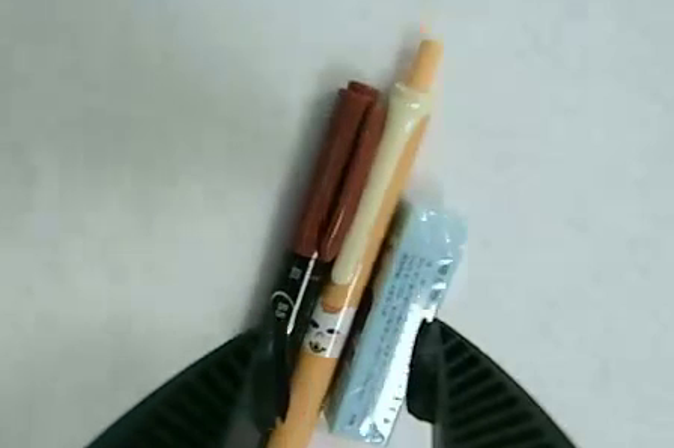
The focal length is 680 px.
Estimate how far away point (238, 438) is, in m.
0.118
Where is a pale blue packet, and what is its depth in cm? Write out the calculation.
Pixel: (422, 253)
Edge pixels: (352, 436), (438, 208)
Size in the image = sqrt((438 - 352)^2 + (436 - 208)^2) = 244 px
True size ≈ 6.2 cm
Depth = focal length * true size / size in the image = 680 * 6.2 / 244 = 17.3 cm
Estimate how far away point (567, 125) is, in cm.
17.8
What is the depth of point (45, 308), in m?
0.166
